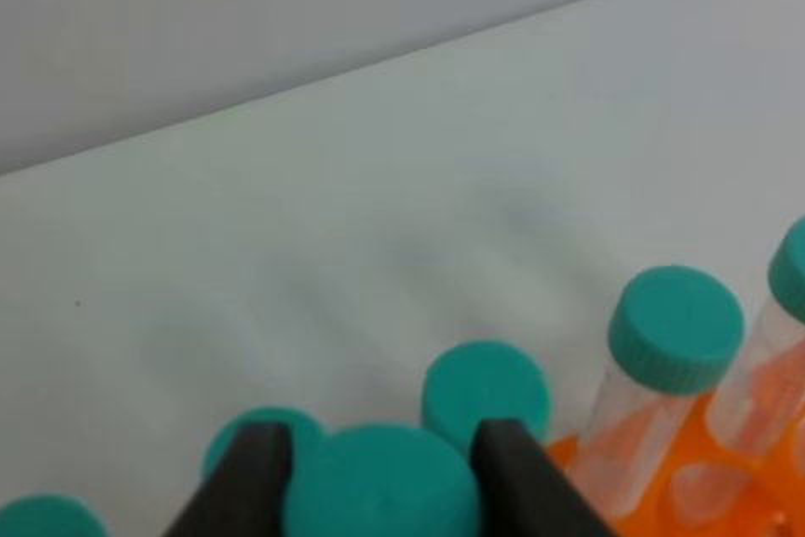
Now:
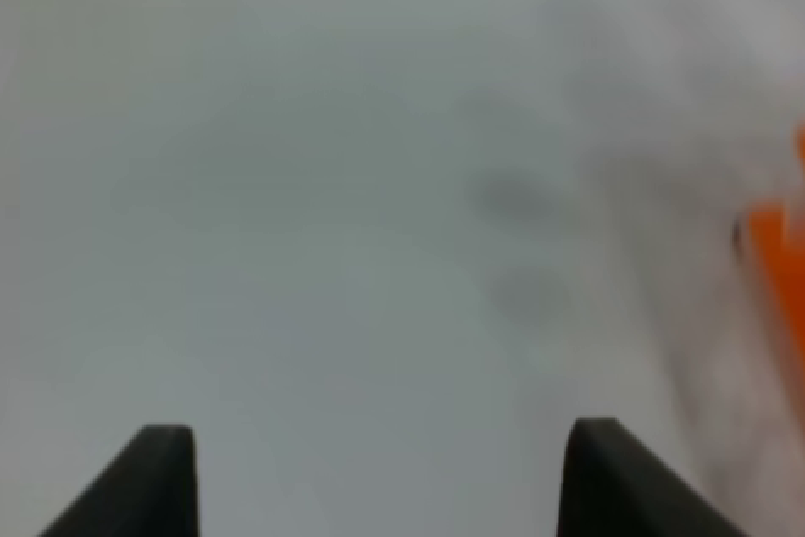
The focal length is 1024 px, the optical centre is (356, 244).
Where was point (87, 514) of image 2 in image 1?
on the gripper
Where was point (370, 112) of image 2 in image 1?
out of view
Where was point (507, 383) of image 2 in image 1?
out of view
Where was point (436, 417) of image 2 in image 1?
out of view
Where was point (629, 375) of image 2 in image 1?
out of view
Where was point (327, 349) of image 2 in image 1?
out of view
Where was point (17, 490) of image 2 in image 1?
out of view
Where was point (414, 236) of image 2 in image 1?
out of view
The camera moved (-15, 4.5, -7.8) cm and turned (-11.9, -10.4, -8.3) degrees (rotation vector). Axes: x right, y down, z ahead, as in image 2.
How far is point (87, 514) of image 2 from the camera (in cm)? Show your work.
Match in image 1: it moves with the camera, so can't triangulate
Depth by eye ≈ 9.9 cm
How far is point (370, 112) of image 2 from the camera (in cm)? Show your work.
Match in image 1: out of view, so can't triangulate
Depth by eye ≈ 35.1 cm
